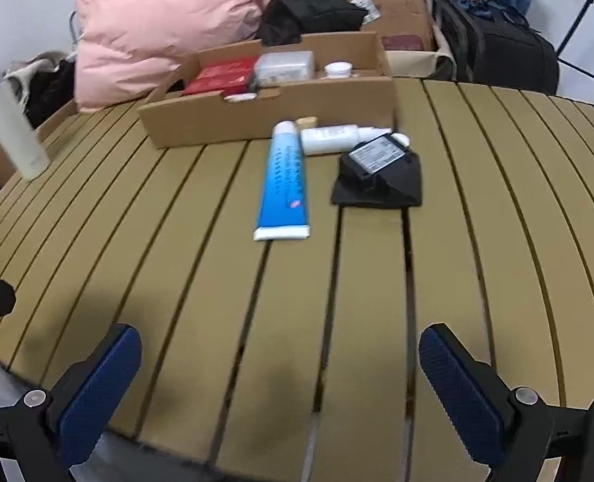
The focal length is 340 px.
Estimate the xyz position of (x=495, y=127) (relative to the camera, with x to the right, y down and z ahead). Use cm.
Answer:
(24.9, -13.8, 34.5)

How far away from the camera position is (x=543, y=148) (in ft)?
1.025

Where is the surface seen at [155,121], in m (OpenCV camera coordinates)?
(-0.173, -0.146, 0.366)

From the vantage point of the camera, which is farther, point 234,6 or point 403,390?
point 234,6

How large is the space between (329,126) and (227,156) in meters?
0.120

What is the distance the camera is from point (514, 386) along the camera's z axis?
0.169 meters

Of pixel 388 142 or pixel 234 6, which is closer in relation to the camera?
pixel 388 142

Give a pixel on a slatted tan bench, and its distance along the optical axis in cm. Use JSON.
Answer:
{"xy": [477, 252], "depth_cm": 24.1}

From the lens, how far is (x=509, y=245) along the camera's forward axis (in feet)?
0.783

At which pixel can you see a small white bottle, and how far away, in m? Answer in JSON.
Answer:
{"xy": [333, 139], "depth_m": 0.323}

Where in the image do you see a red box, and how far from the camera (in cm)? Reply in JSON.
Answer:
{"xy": [222, 74], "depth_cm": 44.8}

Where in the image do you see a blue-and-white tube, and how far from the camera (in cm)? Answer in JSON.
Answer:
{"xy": [285, 181], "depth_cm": 29.7}

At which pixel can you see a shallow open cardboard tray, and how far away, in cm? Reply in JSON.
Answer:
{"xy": [271, 113], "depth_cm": 34.3}

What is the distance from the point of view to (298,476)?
0.522ft

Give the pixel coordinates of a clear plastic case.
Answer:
[285,66]

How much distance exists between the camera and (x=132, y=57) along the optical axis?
47.8 centimetres

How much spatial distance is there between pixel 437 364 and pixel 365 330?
12.4 centimetres

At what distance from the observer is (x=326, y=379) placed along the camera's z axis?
0.198m

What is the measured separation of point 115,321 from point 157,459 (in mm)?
122

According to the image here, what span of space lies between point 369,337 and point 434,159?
0.672ft

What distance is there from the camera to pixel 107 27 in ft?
1.441

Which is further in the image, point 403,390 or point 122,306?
point 122,306

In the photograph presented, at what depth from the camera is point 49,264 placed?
29.6cm
